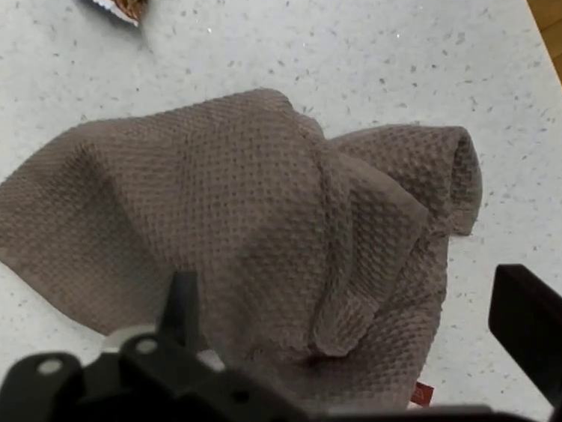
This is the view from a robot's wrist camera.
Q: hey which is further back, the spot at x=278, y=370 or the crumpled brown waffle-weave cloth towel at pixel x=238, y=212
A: The spot at x=278, y=370
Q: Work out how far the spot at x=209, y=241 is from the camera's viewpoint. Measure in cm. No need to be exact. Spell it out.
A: Twenty-five centimetres
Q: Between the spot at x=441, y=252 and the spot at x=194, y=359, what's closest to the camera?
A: The spot at x=194, y=359
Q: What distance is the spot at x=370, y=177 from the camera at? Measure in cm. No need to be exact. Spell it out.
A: Twenty-five centimetres
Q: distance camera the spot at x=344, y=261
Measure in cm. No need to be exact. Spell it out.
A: Twenty-six centimetres
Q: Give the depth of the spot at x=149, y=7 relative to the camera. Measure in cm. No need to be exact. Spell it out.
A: Twenty-seven centimetres
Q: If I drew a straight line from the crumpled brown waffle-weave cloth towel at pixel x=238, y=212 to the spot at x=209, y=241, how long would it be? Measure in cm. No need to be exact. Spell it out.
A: Two centimetres
